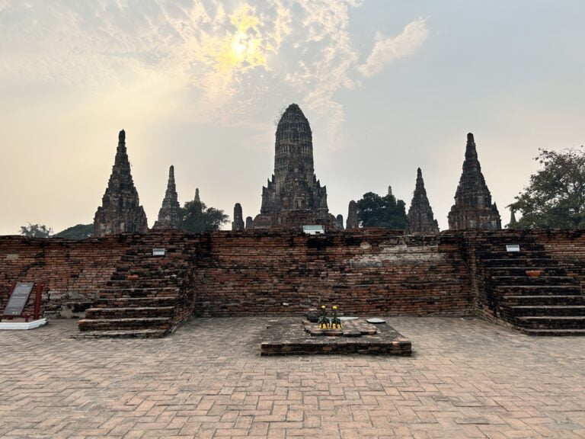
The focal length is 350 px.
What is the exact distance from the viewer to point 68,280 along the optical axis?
9273 mm

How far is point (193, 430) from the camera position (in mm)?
3184

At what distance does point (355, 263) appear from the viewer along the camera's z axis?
30.8 feet

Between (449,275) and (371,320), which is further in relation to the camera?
(449,275)

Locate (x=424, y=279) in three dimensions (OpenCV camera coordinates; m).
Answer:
(3.53, 1.60, 9.25)

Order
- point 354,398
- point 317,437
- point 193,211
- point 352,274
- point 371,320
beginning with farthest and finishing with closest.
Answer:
point 193,211
point 352,274
point 371,320
point 354,398
point 317,437

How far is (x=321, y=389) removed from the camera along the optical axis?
4137 millimetres

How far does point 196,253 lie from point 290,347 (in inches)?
185

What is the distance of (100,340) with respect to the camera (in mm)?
6516

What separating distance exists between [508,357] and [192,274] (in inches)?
273

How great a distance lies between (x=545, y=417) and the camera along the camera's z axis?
3.40m

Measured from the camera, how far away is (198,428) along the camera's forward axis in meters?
3.21

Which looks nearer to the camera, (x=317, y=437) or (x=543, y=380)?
(x=317, y=437)

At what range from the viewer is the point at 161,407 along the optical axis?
3.66 metres

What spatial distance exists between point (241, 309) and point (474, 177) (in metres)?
29.0

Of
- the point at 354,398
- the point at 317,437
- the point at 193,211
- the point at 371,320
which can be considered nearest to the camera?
the point at 317,437

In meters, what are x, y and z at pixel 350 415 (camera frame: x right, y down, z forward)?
(0.58, 1.96, 3.46)

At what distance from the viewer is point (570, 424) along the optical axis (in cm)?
327

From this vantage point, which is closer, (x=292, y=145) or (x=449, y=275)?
(x=449, y=275)

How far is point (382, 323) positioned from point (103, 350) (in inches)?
208

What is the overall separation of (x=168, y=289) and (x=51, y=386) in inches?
147

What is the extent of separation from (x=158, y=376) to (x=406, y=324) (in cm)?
557

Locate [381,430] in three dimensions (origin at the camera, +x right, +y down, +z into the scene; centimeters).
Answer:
(81, 193, 316)
